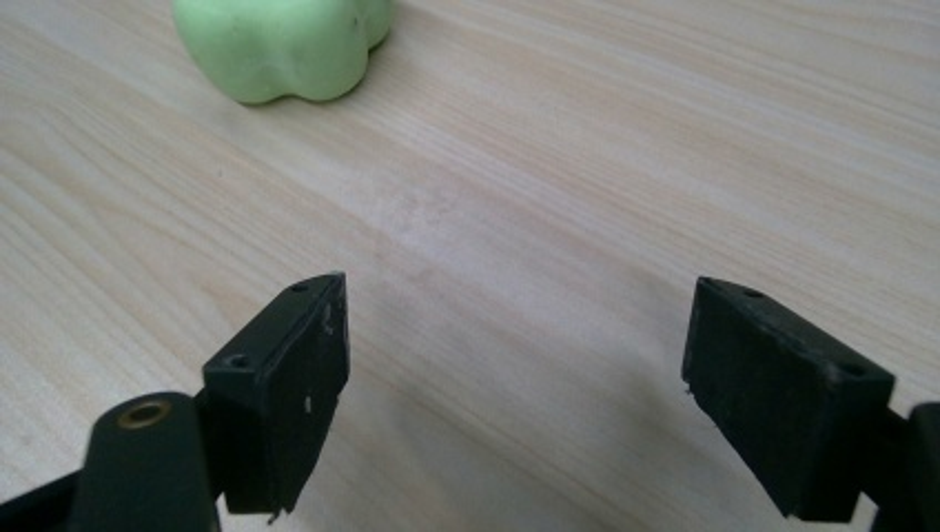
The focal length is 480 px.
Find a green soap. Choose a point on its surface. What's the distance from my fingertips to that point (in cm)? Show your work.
Where the fingertips would meet: at (507, 293), depth ≈ 11.2 cm
Green soap: at (276, 49), depth ≈ 13.4 cm
Forward = object depth - fingertip depth = 13.4 - 11.2 = 2.2 cm
Right of the fingertips ≈ -6.3 cm
Down from the fingertips ≈ -6.7 cm
Total distance = √(forward² + right² + down²) = √(2.2² + (-6.3)² + (-6.7)²) = 9.5 cm
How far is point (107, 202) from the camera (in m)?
0.142
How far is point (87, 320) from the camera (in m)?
0.126
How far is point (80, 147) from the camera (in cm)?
15.2
